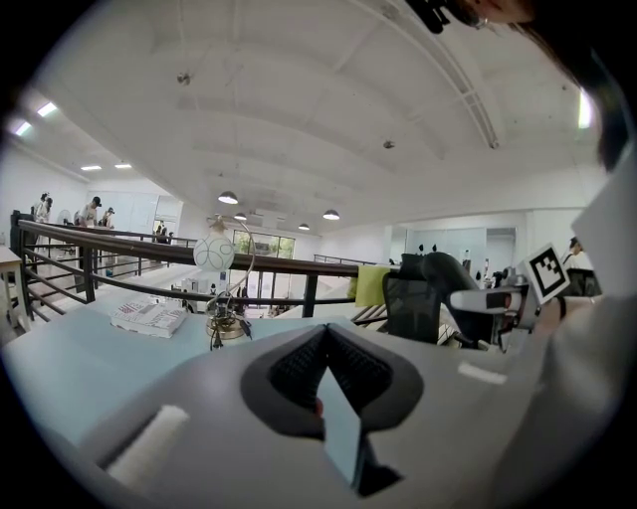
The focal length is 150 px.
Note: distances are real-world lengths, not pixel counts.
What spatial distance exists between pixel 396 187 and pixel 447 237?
2.304 meters

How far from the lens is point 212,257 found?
0.378m

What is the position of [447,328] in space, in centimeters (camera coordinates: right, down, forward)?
(119.2, 71.2, 106.7)

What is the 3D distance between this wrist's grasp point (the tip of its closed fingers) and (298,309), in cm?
241.3

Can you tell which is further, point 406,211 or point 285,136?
point 406,211

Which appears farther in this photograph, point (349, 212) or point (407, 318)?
point (349, 212)

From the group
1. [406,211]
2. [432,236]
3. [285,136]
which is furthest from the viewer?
[432,236]

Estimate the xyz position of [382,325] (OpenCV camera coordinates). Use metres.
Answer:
(0.972, 1.137, 2.108)

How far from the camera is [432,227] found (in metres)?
4.106

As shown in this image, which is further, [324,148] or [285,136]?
[324,148]

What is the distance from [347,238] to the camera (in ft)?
18.132

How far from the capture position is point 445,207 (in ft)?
8.649

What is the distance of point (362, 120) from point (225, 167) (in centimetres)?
374.2

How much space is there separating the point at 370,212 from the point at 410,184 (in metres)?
1.473

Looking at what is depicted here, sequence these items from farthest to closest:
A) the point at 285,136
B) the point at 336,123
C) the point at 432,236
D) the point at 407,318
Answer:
the point at 432,236 → the point at 285,136 → the point at 336,123 → the point at 407,318

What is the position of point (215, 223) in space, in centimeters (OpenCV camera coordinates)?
(-33.6, -9.6, 41.8)

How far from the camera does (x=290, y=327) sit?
0.560 m

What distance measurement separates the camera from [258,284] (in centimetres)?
613.3

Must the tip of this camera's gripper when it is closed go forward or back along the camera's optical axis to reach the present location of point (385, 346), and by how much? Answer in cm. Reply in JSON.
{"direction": "back", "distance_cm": 4.0}

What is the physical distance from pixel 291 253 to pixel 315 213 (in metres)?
1.982

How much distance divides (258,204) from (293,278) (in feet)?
11.583

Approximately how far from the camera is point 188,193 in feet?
13.104

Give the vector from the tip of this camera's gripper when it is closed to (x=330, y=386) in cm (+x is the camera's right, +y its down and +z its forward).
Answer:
(1.7, 26.3, 17.5)

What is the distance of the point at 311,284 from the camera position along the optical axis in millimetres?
826

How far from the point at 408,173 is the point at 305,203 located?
11.936ft

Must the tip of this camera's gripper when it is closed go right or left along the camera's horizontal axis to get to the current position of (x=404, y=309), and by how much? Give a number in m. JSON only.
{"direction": "right", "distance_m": 0.526}

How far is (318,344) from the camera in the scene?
9.1cm
